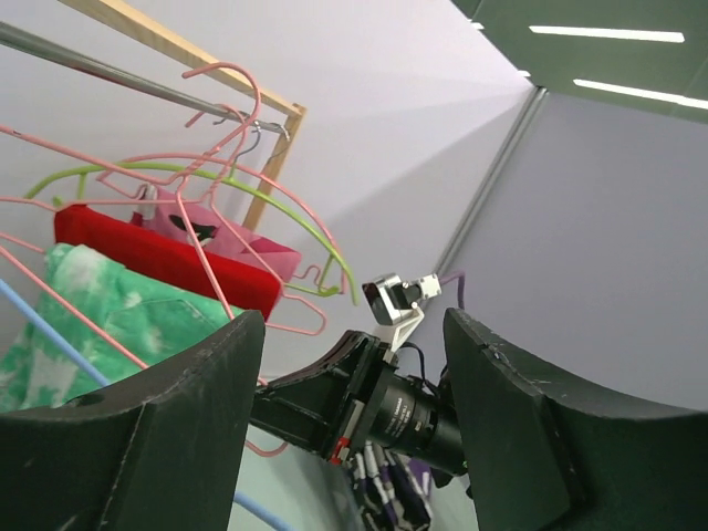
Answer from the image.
<question>Where along the depth axis is the spot at [145, 168], counting from the camera?
1: 178 millimetres 2: 89 millimetres 3: 355 millimetres 4: 708 millimetres</question>
<answer>4</answer>
<question>Looking at this photo, is the spot at [573, 209] or the spot at [642, 382] farther from where the picture was taken?
1: the spot at [642, 382] 2: the spot at [573, 209]</question>
<answer>2</answer>
<question>Camera-to-spot at [551, 144] range?
1: 239 millimetres 2: 2305 millimetres 3: 1082 millimetres 4: 508 millimetres</question>
<answer>3</answer>
